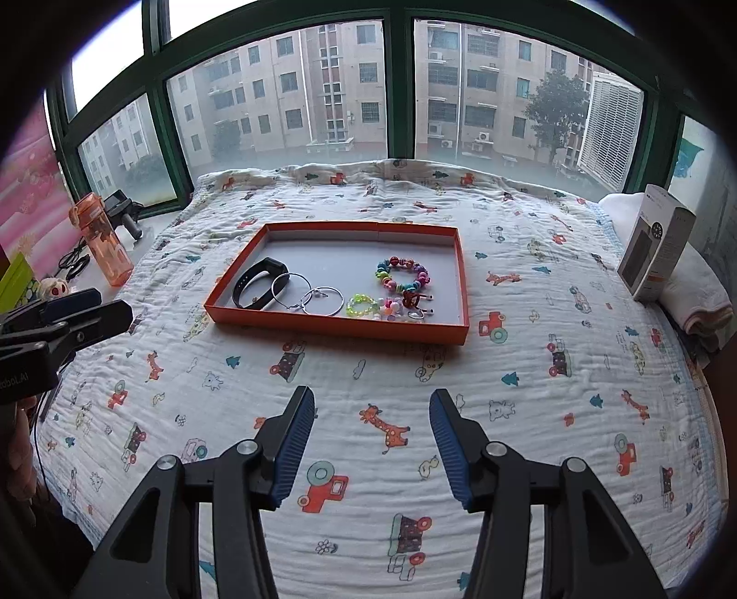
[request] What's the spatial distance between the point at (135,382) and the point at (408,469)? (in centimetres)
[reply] 33.4 centimeters
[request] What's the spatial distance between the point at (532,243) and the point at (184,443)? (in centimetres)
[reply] 54.0 centimeters
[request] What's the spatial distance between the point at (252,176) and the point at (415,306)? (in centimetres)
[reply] 52.4 centimeters
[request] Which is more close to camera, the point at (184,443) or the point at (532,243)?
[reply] the point at (184,443)
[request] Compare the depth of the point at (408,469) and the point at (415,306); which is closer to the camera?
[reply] the point at (408,469)
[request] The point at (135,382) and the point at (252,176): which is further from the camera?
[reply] the point at (252,176)
